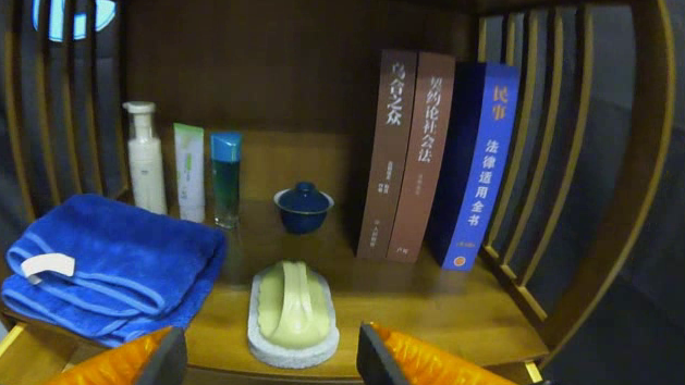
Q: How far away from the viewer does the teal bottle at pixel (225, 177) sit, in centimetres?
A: 41.8 cm
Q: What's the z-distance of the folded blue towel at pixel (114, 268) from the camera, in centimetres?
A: 24.2 cm
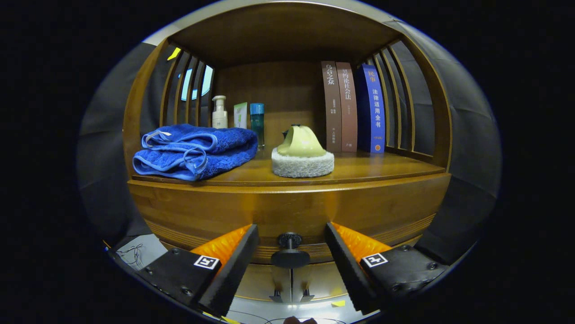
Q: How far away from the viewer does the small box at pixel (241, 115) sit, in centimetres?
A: 35.6 cm
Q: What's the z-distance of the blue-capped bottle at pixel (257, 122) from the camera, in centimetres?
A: 35.7 cm
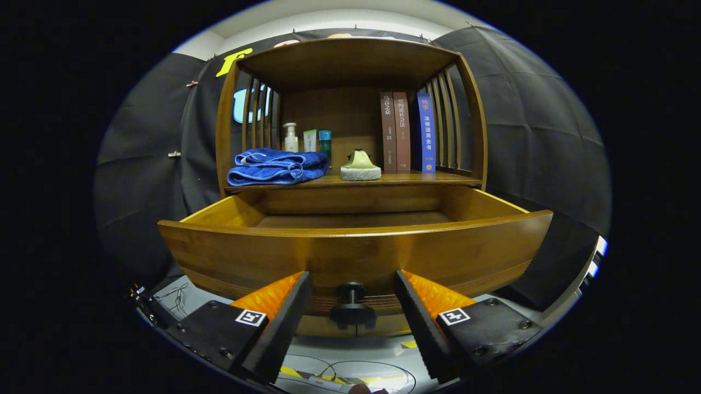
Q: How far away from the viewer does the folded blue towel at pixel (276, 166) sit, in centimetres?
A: 29.3 cm
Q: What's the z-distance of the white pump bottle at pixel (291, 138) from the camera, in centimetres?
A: 49.4 cm
